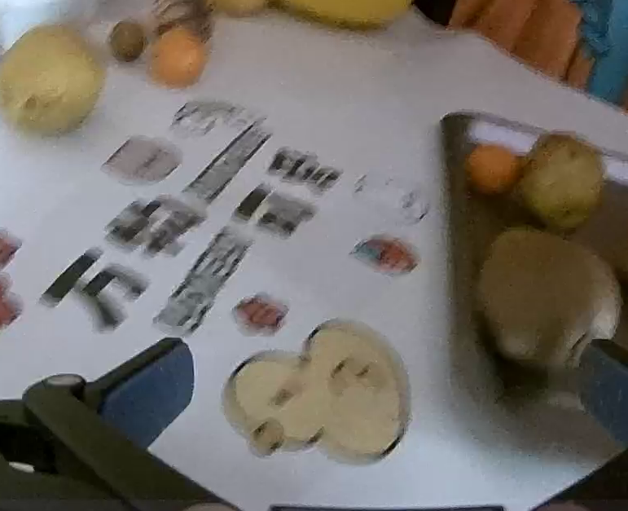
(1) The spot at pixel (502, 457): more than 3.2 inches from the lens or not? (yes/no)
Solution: yes
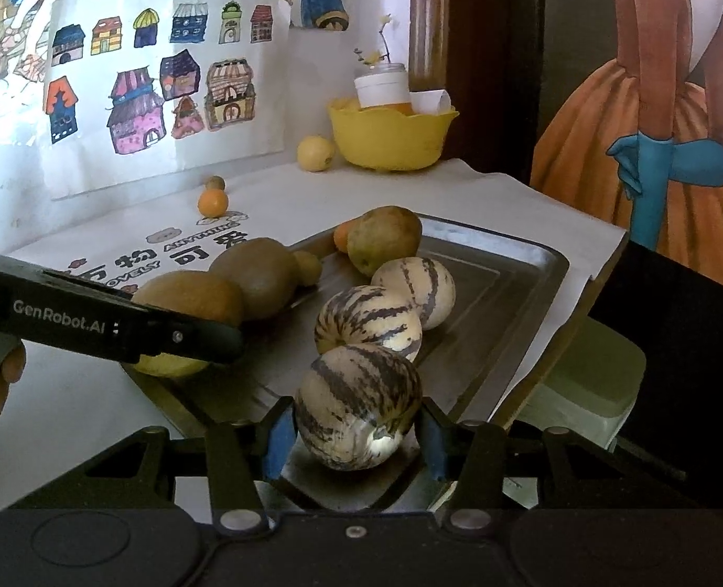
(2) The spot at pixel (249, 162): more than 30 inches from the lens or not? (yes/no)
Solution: no
